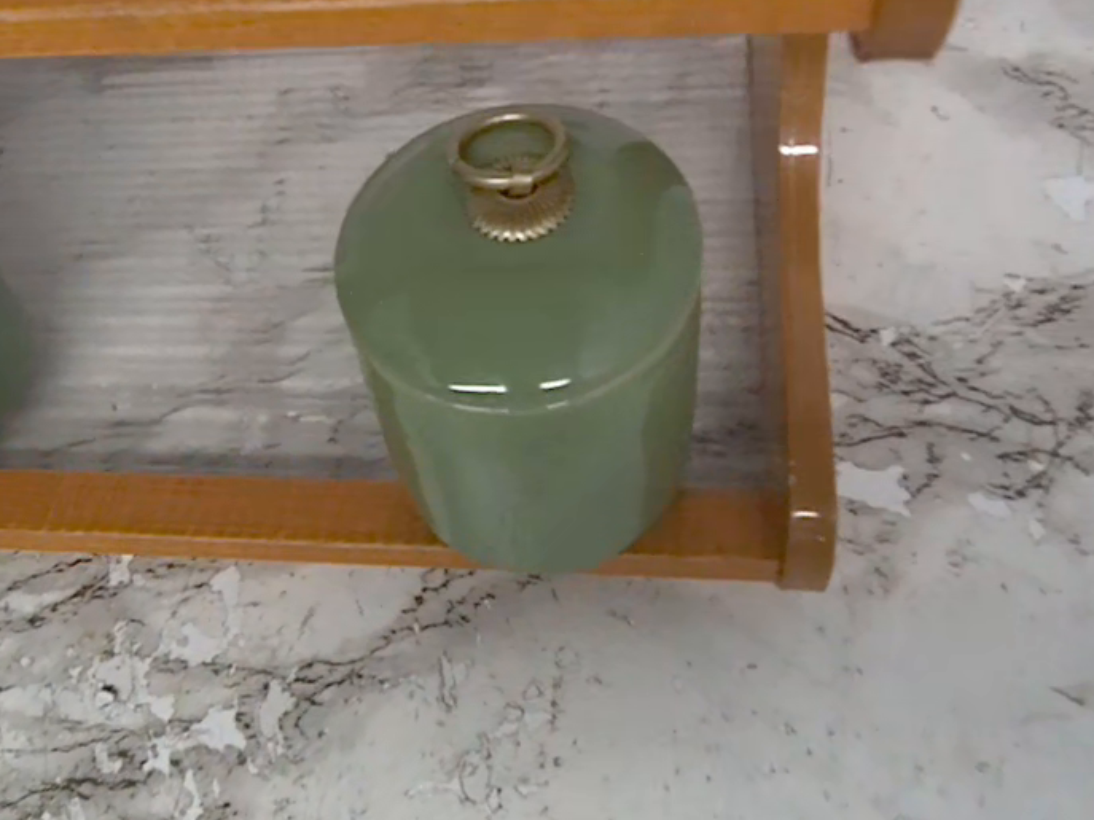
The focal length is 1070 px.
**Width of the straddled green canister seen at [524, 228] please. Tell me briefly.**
The estimated width of the straddled green canister seen at [524, 228] is 6.7cm.

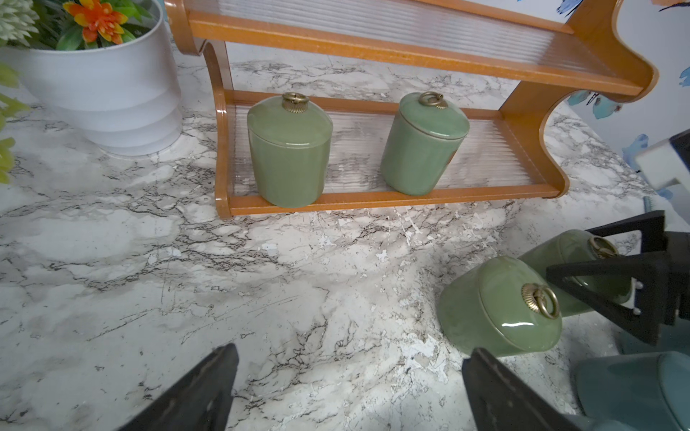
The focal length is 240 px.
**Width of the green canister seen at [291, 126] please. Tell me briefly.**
The estimated width of the green canister seen at [291, 126] is 7.0cm.

